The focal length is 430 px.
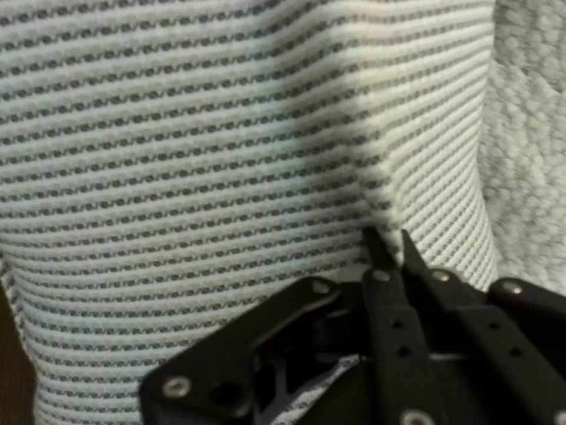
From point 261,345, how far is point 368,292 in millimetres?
36

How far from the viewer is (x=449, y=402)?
81mm

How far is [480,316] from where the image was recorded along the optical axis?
3.86 inches

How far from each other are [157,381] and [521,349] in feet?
0.244

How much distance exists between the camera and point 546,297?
0.113m

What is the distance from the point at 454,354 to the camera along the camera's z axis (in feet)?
0.320

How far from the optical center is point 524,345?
0.088 metres

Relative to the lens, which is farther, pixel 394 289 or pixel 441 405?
pixel 394 289

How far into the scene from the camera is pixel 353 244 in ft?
0.546

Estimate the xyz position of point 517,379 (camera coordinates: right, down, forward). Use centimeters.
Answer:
(4.3, 3.0, 7.7)

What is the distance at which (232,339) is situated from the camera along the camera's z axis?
99 millimetres

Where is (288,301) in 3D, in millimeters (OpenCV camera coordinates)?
(1, 24, 114)

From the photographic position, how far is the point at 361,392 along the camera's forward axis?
8.5 cm

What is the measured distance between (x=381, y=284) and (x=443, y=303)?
18mm

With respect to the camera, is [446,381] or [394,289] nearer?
[446,381]
